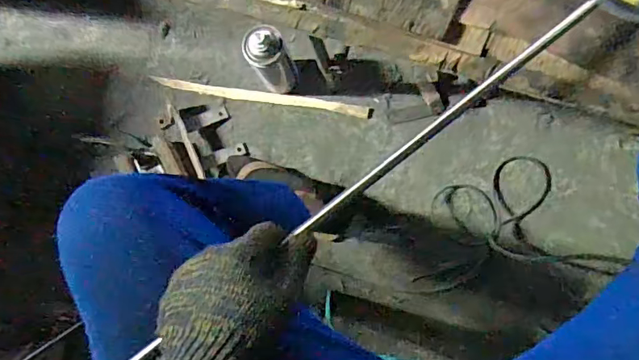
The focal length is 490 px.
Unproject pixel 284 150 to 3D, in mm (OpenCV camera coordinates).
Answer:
(-62, -52, 863)

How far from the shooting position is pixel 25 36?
1.001 m

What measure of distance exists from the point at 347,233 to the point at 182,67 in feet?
1.404

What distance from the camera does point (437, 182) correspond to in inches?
33.43

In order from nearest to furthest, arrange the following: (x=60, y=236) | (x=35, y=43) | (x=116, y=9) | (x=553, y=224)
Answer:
(x=60, y=236)
(x=553, y=224)
(x=116, y=9)
(x=35, y=43)

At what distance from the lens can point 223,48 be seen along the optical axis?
0.890 metres

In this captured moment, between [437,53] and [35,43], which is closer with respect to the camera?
[437,53]

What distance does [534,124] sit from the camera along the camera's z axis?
32.41 inches

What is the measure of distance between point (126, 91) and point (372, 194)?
487mm

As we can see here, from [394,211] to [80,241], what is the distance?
55.0 cm

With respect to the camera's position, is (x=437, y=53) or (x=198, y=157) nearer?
(x=437, y=53)

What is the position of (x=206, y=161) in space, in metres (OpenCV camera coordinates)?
(-0.197, -0.033, 0.852)

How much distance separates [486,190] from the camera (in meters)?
0.832

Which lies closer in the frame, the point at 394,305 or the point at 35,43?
the point at 394,305

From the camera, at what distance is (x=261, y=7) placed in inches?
18.86

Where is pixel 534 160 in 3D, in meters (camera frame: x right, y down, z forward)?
(0.362, -0.033, 0.827)

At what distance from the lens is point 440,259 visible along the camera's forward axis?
845mm

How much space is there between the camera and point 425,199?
2.790 feet

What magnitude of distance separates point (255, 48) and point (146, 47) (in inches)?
12.24

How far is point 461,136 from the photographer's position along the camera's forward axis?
2.754ft

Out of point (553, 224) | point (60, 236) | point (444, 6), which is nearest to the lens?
point (60, 236)

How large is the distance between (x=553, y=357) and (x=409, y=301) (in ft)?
1.356

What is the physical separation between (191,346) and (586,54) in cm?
42.7
